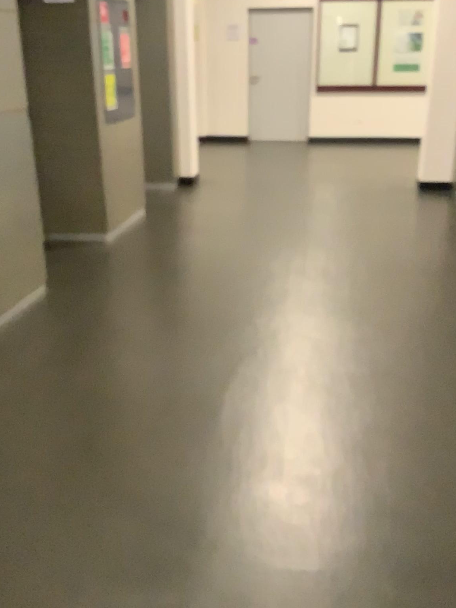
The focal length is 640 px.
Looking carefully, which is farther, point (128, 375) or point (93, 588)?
point (128, 375)

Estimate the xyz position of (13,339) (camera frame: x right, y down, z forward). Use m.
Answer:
(-1.11, 0.19, 3.31)

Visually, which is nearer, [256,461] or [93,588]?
[93,588]

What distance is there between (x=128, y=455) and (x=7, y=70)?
208cm

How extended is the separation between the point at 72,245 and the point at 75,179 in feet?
1.62

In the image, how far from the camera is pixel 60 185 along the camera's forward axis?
15.9 feet

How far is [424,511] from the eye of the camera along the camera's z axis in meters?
2.07

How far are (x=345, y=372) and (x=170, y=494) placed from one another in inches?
44.5

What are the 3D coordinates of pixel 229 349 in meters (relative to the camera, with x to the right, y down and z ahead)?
(0.01, 0.23, 3.21)

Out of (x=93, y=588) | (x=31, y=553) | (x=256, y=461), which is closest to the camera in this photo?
(x=93, y=588)

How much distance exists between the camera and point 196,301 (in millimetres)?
3816

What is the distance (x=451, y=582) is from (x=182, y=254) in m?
3.26

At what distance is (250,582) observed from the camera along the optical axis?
5.89ft

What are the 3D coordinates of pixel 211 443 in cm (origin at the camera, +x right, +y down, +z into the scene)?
(-6, 53, 244)

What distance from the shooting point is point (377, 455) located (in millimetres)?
2351

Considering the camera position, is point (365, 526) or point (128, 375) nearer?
point (365, 526)

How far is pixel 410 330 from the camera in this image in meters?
3.37

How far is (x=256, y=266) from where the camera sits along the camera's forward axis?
14.4 feet

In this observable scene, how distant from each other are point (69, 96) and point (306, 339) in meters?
2.70

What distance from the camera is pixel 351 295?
3.85 metres

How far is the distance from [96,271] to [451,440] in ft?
8.81

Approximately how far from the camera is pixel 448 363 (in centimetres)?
303

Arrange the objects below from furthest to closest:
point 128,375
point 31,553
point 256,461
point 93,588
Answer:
point 128,375, point 256,461, point 31,553, point 93,588
